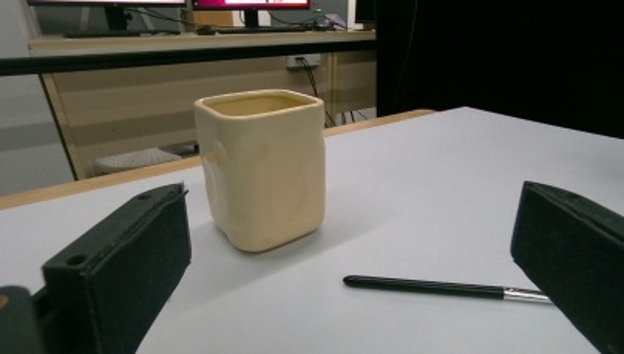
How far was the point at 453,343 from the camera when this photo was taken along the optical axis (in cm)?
18.5

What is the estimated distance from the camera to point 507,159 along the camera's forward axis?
42.7 cm

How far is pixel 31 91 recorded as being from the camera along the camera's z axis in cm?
110.3

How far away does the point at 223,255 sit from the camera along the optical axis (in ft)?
0.854

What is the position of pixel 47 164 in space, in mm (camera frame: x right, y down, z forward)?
(-949, -44, 1197)

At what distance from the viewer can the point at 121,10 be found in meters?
1.574

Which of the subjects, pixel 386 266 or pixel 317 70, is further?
pixel 317 70

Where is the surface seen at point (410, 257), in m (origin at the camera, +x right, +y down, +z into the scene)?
(0.075, 0.061, 0.255)

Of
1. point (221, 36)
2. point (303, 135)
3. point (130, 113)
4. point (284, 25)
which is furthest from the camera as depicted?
point (284, 25)

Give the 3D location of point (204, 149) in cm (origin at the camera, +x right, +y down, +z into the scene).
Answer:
(-8.2, -2.1, 25.7)

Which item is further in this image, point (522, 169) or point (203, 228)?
point (522, 169)

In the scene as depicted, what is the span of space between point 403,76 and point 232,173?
57.48 inches

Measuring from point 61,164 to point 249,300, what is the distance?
52.63 inches

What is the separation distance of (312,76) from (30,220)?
1481mm

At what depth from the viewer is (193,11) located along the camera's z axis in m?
1.773

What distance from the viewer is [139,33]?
1527 mm

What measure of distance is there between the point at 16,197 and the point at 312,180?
0.379 metres

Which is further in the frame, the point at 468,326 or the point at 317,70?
the point at 317,70

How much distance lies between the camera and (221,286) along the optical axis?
0.230m

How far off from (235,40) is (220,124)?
131.1cm

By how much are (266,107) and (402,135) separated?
29.6 centimetres

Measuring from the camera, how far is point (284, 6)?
179.7 centimetres

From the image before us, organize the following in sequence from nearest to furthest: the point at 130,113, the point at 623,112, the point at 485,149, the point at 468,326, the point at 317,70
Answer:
the point at 468,326 → the point at 485,149 → the point at 623,112 → the point at 130,113 → the point at 317,70
